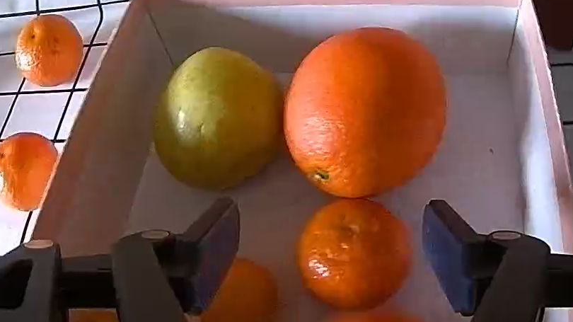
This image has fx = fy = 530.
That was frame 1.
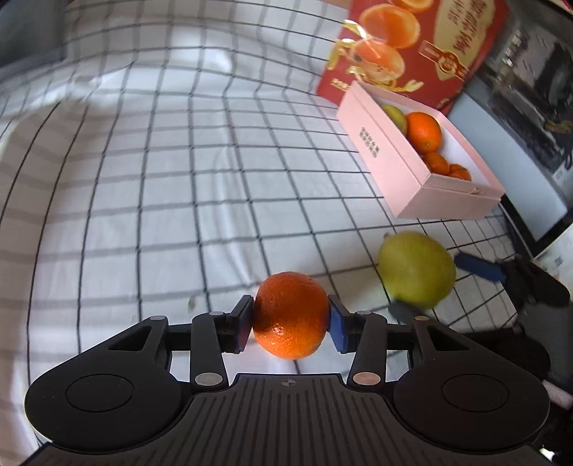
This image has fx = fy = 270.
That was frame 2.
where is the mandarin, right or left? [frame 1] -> Left.
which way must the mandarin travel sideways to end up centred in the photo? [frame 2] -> Left.
